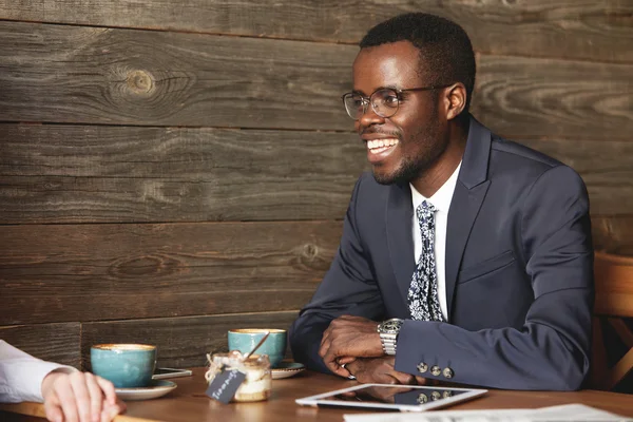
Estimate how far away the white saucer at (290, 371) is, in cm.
258.0
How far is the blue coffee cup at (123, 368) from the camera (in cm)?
235.2
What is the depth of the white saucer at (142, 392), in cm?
233.6
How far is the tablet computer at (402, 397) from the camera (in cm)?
231.3
